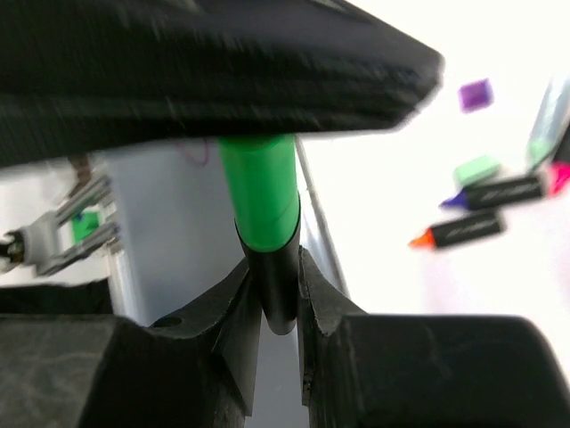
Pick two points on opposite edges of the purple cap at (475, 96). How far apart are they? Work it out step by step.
True size ~ 3.0 cm
Edges: (471, 82), (479, 108)
Apparent size = sqrt((479 - 471)**2 + (108 - 82)**2) = 27 px
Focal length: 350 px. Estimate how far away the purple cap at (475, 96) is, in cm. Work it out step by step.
Depth = focal length * true size / apparent size = 350 * 3.0 / 27 = 38.9 cm
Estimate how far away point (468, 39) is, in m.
0.39
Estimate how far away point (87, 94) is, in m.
0.04
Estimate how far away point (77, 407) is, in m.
0.03
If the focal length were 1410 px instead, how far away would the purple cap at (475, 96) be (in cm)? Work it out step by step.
Depth = focal length * true size / apparent size = 1410 * 3.0 / 27 = 156.7 cm
